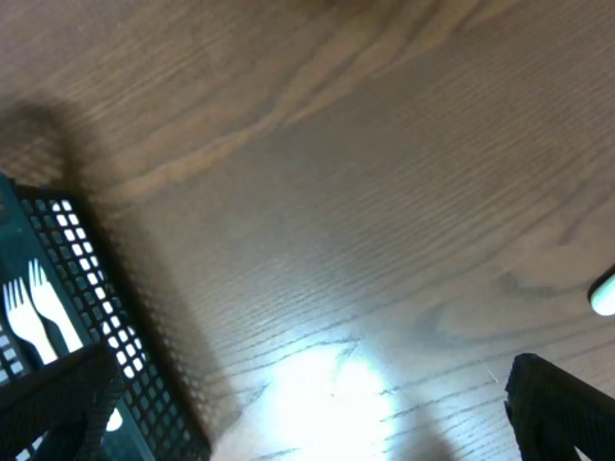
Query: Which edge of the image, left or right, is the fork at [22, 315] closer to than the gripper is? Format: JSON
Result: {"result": "left"}
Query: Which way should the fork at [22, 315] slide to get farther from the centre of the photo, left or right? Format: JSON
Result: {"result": "left"}
